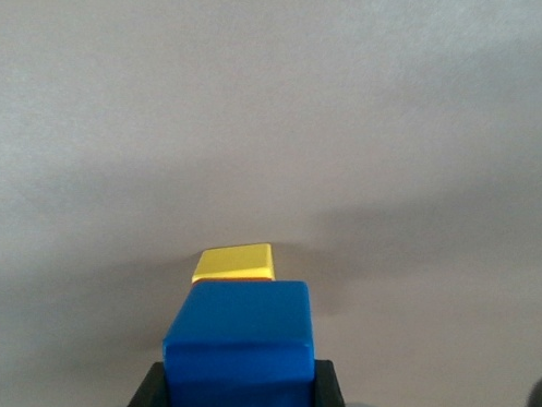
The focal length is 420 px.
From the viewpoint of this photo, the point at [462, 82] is 11.0 in away.
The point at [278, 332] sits 5.5 in from the camera.
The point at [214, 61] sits 10.9 in from the camera.
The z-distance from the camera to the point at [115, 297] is 12.4 in.
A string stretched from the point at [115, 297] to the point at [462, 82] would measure 11.4 in.
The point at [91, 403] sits 13.3 in from the camera.
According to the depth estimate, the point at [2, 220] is 11.9 in from the camera.
